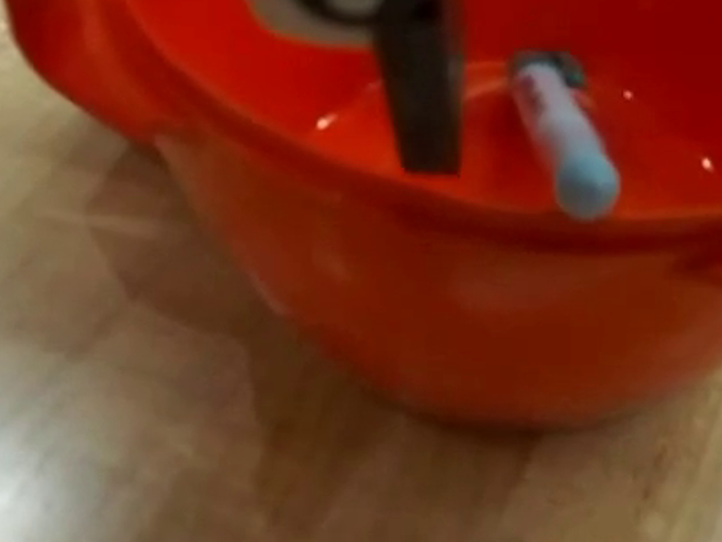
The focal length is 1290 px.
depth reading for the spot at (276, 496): 242 mm
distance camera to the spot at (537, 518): 236 mm
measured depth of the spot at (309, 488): 243 mm
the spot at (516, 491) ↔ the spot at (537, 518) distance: 6 mm
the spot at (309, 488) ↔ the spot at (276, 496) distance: 6 mm
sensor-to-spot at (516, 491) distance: 239 mm
